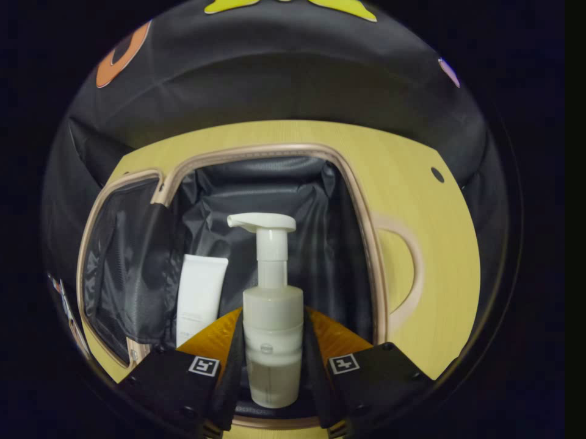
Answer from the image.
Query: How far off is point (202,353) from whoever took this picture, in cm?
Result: 6.7 cm
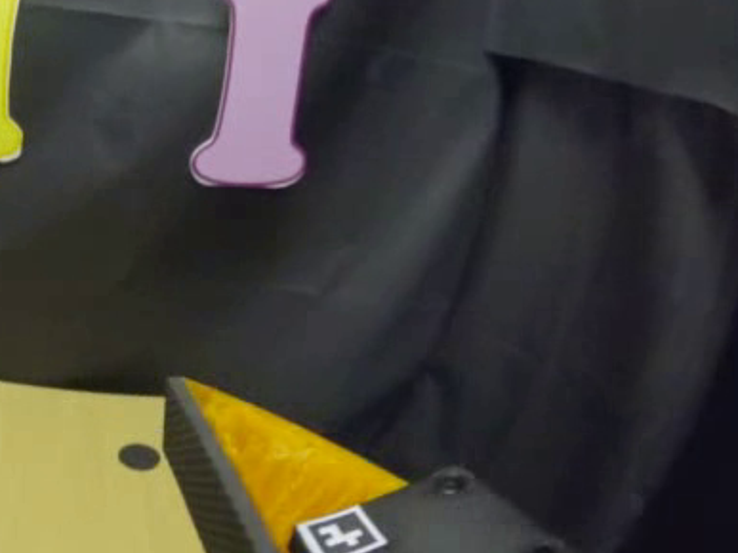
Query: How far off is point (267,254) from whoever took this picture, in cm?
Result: 82.1 cm
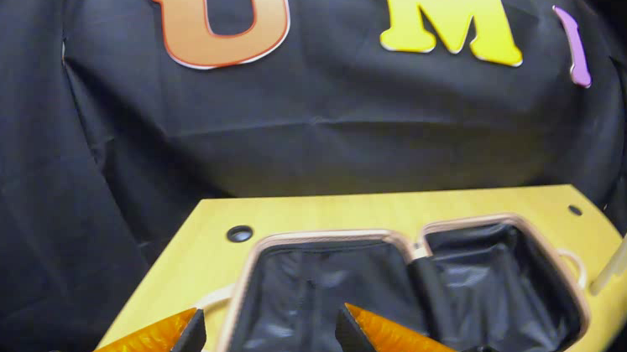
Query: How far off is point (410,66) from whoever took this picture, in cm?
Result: 45.5 cm
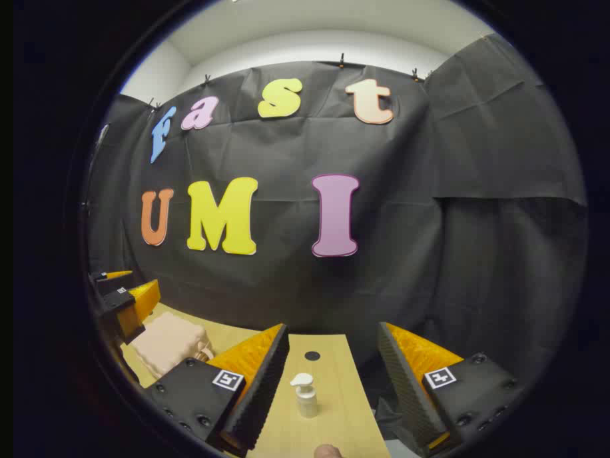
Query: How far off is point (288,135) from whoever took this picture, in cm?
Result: 77.2 cm
